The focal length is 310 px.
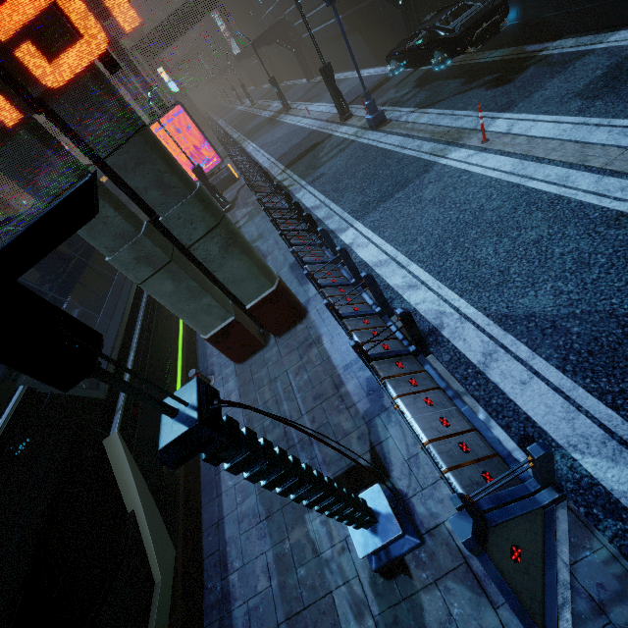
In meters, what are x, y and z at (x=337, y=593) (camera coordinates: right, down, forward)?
(0.29, 3.49, 3.93)

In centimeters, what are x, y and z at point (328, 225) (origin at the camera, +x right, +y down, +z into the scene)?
(45, -283, 1002)

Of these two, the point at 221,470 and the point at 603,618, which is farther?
the point at 221,470

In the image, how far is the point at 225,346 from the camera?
23.9 ft

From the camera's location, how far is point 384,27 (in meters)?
16.9

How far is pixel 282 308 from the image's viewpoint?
23.6 feet

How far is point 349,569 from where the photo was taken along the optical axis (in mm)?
4008

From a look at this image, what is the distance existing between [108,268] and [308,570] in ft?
34.4

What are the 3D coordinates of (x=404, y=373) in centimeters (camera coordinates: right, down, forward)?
(137, 90, 474)

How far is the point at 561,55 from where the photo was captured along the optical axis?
9.23m

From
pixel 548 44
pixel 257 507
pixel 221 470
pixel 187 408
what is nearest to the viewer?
pixel 187 408

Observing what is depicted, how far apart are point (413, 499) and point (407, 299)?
3.57 m

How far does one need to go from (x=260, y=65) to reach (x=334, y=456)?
53.5m

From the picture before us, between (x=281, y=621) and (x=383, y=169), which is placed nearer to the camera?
(x=281, y=621)

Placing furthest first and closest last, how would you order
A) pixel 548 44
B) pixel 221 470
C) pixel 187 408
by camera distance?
1. pixel 548 44
2. pixel 221 470
3. pixel 187 408

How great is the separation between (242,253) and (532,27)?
12802 mm

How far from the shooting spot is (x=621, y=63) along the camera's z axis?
24.9ft

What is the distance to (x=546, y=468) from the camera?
2984mm

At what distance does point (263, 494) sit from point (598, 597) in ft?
13.9

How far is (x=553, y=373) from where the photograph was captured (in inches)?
166

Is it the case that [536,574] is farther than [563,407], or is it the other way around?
[563,407]

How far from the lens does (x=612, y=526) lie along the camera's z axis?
3.12 meters

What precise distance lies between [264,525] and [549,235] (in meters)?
6.91
